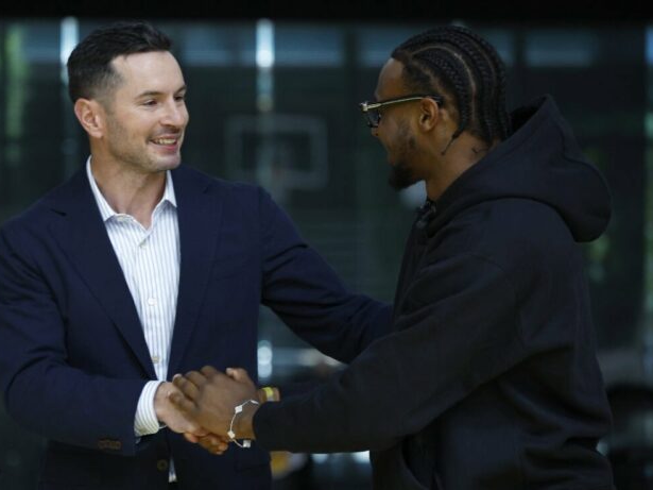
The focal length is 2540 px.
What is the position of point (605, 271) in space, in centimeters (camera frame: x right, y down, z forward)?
(226, 21, 2052)

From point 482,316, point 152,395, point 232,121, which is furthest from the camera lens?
point 232,121

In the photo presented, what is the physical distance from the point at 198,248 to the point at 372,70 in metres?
13.6

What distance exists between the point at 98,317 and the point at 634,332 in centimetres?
1447

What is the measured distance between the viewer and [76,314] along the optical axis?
6.32 m

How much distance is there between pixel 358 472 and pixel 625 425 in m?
2.94

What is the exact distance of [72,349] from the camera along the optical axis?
6.35m

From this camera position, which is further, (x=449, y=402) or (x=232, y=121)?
(x=232, y=121)

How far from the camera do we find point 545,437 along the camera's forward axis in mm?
5159

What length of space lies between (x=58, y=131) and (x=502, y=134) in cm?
1472

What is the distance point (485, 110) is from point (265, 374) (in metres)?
14.7

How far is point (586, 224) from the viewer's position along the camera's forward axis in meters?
5.36

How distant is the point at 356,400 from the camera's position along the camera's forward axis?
17.3ft

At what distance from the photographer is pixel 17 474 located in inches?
786

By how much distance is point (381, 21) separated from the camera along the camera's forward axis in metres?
17.8

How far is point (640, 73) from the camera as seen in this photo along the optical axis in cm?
2044

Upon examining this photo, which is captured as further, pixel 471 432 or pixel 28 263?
pixel 28 263

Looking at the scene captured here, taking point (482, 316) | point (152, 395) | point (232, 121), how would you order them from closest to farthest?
point (482, 316) < point (152, 395) < point (232, 121)

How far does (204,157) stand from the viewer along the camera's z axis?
20045 millimetres

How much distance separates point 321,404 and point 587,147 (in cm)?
1511

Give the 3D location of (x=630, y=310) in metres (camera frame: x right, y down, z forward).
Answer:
(2.45, 0.53, 20.49)

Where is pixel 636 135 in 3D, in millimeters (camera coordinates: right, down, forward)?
(2488, -878, 20384)
